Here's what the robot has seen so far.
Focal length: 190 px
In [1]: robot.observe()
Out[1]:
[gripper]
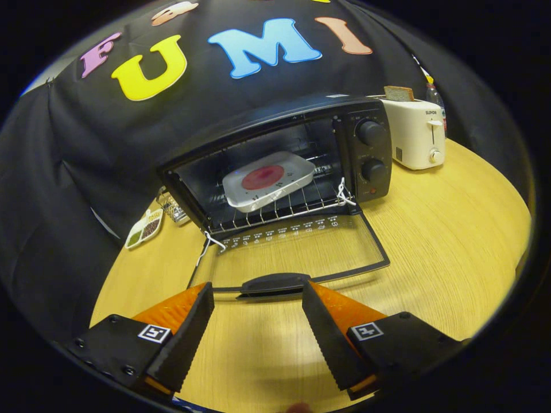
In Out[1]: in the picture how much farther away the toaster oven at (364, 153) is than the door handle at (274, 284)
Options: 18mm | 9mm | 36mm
36mm
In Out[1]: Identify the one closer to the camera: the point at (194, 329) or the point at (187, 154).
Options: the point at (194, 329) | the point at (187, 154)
the point at (194, 329)
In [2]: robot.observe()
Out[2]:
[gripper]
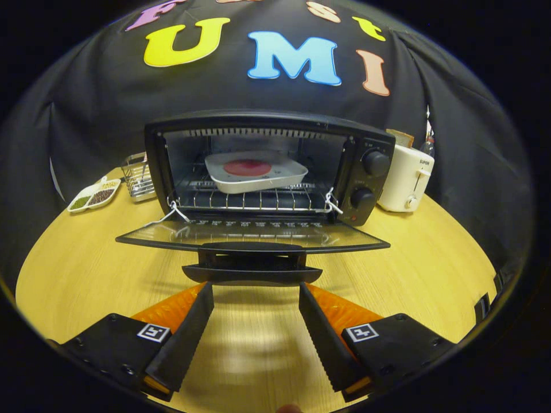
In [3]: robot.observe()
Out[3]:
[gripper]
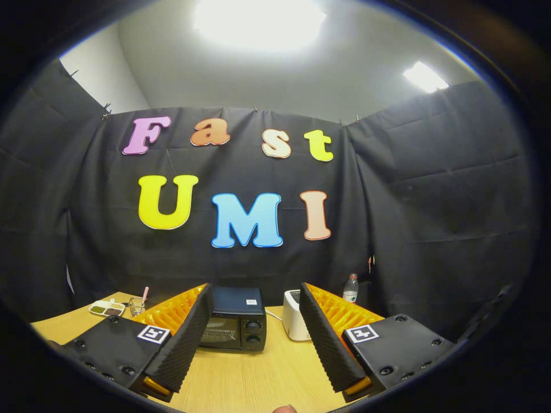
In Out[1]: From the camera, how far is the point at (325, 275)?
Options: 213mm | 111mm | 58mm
213mm
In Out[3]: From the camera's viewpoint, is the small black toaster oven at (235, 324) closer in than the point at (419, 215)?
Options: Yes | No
Yes
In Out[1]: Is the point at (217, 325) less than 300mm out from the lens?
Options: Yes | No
Yes
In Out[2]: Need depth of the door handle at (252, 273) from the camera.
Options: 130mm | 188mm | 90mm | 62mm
130mm
